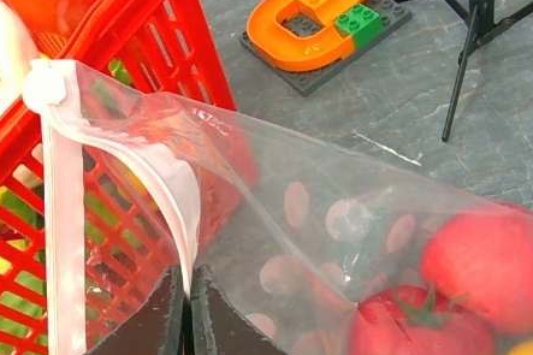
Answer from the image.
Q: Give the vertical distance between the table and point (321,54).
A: Its height is 25 mm.
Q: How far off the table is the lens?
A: It's 364 mm up.
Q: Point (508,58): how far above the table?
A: It's 0 mm up.
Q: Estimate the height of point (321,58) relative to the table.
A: Its height is 22 mm.
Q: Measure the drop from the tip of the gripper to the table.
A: The drop is 244 mm.
